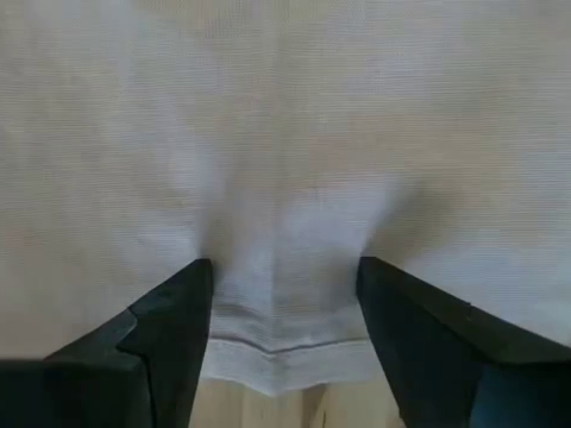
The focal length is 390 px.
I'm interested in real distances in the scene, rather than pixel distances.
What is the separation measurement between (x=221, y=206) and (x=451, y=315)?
5.8cm

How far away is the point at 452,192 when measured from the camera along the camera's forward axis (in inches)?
3.98

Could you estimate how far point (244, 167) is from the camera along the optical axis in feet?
0.320

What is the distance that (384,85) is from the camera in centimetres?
9.4

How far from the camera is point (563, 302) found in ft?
0.363

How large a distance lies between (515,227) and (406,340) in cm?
4.6

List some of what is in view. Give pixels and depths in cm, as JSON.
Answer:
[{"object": "small pucker", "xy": [282, 239], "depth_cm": 10.1}]

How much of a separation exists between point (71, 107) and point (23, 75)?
0.013m

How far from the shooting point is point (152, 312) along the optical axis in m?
0.069

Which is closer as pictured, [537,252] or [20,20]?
[20,20]

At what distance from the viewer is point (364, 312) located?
0.103 metres

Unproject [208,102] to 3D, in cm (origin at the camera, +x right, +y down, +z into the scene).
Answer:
(-1.9, -2.7, 9.3)

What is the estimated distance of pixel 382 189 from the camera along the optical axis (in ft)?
0.330

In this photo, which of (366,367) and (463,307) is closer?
(463,307)

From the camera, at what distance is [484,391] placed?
61 mm

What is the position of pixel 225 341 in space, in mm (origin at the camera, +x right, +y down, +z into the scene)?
(-17, 36, 108)

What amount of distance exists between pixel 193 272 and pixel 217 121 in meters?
0.038
